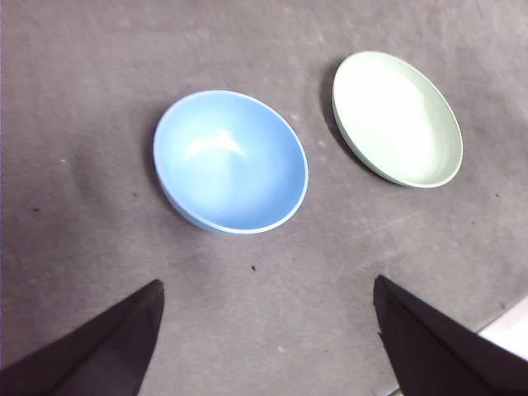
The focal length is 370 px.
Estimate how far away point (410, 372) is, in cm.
9.6
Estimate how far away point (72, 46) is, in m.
0.360
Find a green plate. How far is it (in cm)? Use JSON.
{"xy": [397, 121], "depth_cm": 50.3}
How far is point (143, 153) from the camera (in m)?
0.349
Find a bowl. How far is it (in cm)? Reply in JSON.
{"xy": [229, 158], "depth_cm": 37.0}
